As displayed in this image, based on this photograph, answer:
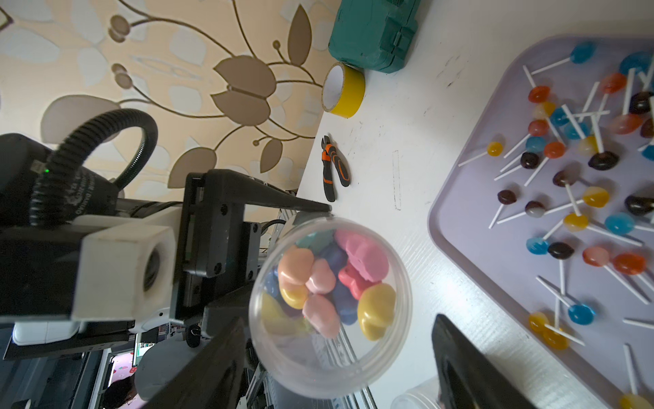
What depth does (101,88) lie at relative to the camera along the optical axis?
453mm

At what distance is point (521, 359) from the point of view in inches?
8.56

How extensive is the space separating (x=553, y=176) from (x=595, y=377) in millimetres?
150

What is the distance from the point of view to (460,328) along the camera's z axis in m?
0.265

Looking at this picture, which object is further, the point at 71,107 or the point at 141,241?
the point at 71,107

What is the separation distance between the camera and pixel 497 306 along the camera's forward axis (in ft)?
0.776

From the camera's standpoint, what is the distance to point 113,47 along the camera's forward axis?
42.9 cm

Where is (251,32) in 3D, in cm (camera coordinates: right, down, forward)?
(-17.5, -33.7, 49.5)

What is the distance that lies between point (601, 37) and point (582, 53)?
1.2 centimetres

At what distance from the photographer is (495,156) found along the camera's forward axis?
243mm

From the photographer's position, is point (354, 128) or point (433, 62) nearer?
point (433, 62)

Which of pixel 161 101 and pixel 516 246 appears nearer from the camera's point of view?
pixel 516 246

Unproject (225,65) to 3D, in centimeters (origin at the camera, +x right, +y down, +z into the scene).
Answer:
(-23.9, -27.9, 50.9)

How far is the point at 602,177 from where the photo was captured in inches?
7.01

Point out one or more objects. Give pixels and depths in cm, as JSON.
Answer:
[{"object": "tray", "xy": [470, 226], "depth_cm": 26.1}]

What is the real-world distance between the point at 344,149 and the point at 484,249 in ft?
1.032

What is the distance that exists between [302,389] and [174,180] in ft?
2.184

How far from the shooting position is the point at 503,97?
0.239m
